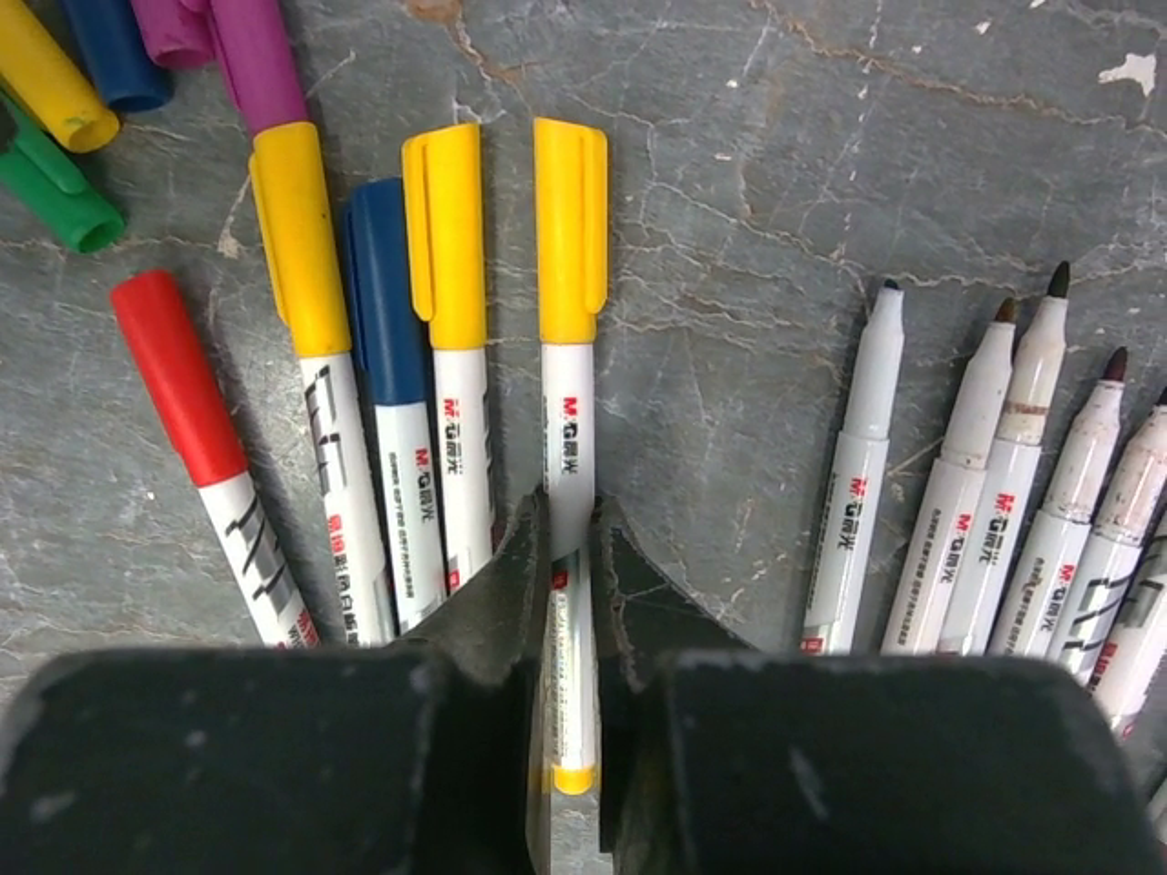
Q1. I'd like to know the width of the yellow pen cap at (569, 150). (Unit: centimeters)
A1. 1.2 centimeters

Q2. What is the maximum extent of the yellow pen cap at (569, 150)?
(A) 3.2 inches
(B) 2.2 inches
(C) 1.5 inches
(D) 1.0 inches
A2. C

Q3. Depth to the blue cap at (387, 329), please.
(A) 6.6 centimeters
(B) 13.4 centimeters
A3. B

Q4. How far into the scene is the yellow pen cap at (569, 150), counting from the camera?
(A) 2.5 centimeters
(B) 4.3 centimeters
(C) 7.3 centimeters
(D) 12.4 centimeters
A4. D

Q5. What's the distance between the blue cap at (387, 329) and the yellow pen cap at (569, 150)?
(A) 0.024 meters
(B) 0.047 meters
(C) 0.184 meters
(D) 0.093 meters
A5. B

